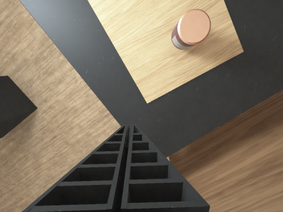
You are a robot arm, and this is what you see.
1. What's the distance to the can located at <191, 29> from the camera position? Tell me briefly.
Roughly 32.8 cm from the viewpoint.
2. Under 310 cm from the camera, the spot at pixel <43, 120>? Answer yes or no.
Yes.
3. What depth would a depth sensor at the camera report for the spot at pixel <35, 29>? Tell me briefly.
It's 112.2 cm away.
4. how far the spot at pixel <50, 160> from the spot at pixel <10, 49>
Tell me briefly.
Just about 103.9 cm.
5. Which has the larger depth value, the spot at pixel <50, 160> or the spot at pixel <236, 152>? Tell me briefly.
The spot at pixel <50, 160>.
